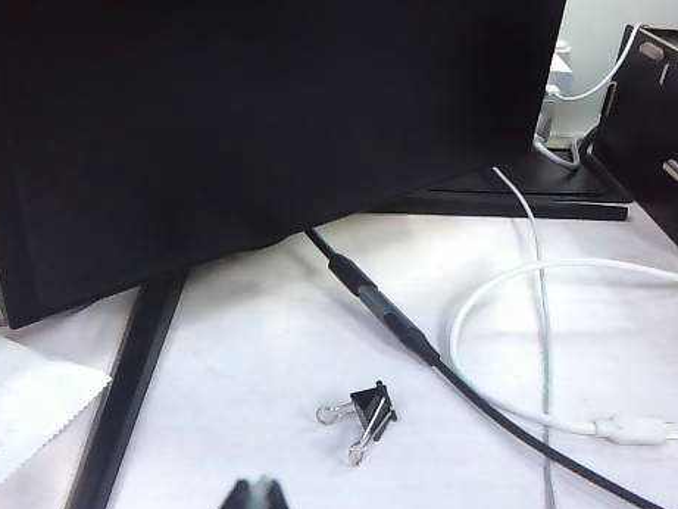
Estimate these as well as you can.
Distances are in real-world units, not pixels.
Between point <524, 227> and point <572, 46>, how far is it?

As the crow flies, point <572, 46> to point <524, 227> is 21.9 centimeters.

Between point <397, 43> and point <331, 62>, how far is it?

As the crow flies, point <331, 62> to point <397, 43> is 4.5 centimeters.

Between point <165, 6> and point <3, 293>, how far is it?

As the crow flies, point <3, 293> to point <165, 6> is 13.7 centimeters.

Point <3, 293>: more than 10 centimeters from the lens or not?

yes

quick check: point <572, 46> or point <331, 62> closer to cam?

Point <572, 46> and point <331, 62> differ in depth, and the closer of them is point <331, 62>.

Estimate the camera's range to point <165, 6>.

The image puts point <165, 6> at a depth of 26.3 centimeters.

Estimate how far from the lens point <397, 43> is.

The distance from the camera to point <397, 43> is 35.3 centimeters.

